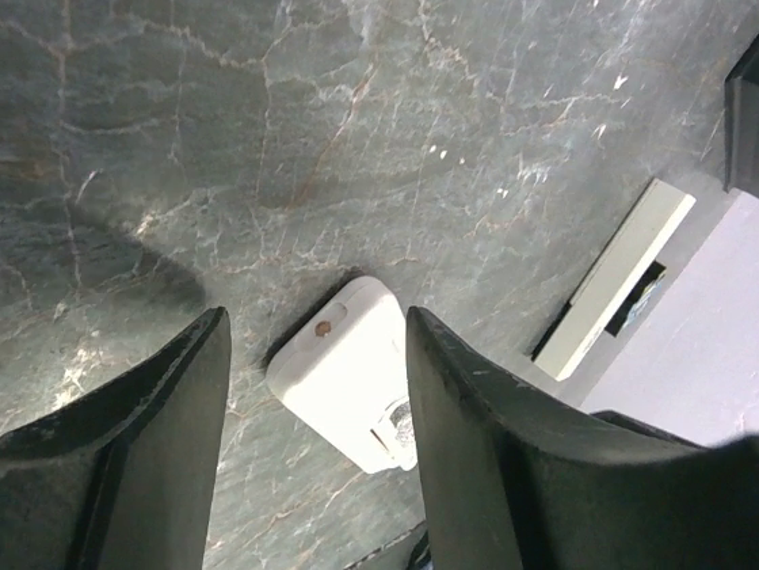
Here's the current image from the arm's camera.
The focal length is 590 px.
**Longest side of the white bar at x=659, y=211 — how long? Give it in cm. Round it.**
close to 15 centimetres

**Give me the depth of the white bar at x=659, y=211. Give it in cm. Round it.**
Around 38 centimetres.

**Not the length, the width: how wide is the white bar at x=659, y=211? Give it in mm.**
Maybe 28 millimetres.

